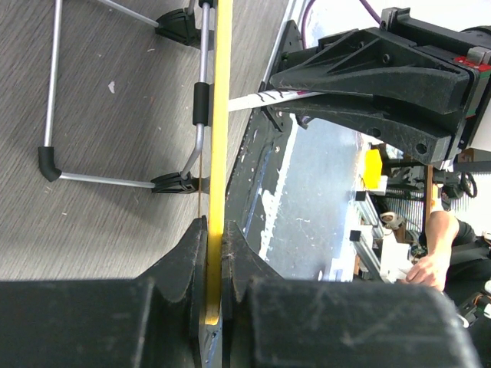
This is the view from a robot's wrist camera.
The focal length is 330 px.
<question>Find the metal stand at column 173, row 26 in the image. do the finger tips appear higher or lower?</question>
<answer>Lower</answer>
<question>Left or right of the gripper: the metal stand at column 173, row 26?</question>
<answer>Left</answer>
